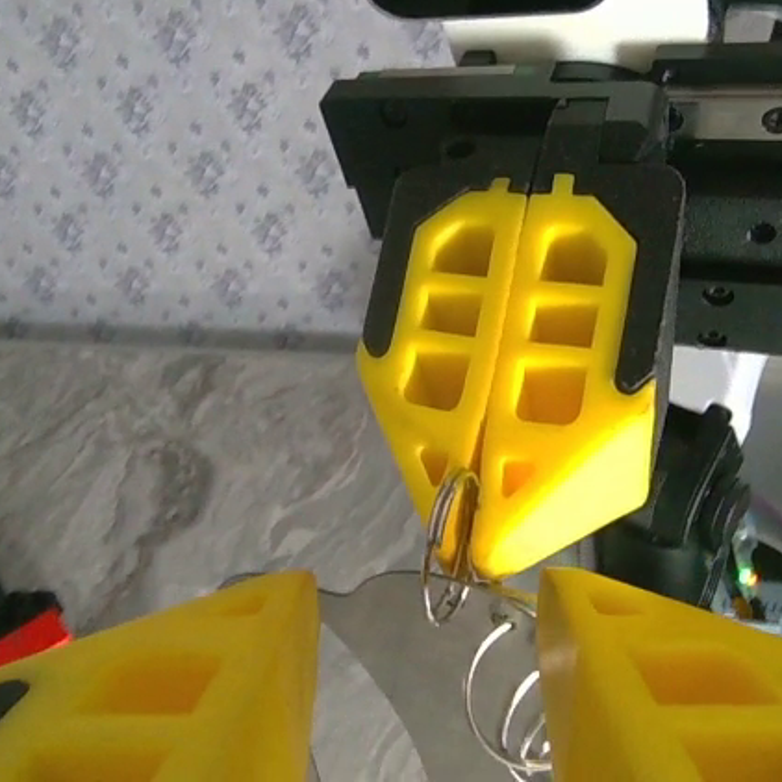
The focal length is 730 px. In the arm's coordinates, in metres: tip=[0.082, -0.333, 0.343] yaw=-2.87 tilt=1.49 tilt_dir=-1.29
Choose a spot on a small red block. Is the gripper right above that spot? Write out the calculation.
Small red block: pixel (8, 643)
Where the gripper would land: below the picture
Gap right in the picture: about -0.268 m
Gap up in the picture: about 0.215 m
Picture right, in the arm's axes = (cos(yaw), sin(yaw)) = (cos(-2.87), sin(-2.87)) = (-0.963, -0.268)
Picture up, in the arm's axes = (-sin(yaw), cos(yaw)) = (0.268, -0.963)
Move = gap right * picture right + gap up * picture up = -0.268 * (-0.963, -0.268) + 0.215 * (0.268, -0.963) = (0.316, -0.135) m
Target = tip + move = (0.082, -0.333) + (0.316, -0.135) = (0.398, -0.468) m
Distance to move = sqrt(0.316^2 + (-0.135)^2) = 0.344 m
Lined up (within 0.02 m)? 0.344 >= 0.02, so no
